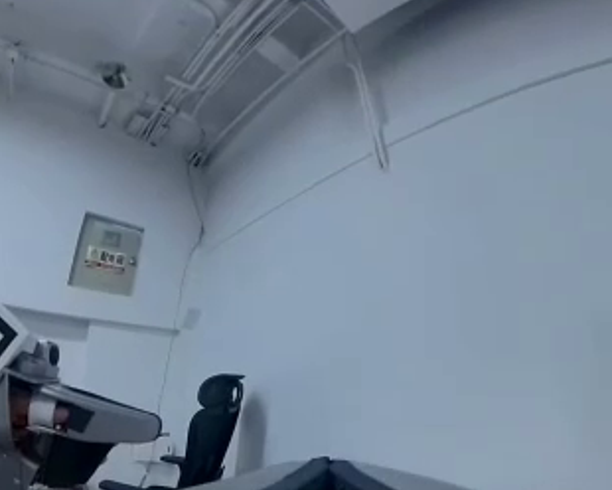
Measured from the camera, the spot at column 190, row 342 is 6.6 feet away.
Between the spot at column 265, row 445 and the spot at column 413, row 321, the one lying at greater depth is the spot at column 265, row 445.
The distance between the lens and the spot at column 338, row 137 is 5.1 feet.
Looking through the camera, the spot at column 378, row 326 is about 3.3 feet away.
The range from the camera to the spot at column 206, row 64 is 6.2 feet.
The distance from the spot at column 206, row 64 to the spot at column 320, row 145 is 3.4 feet.
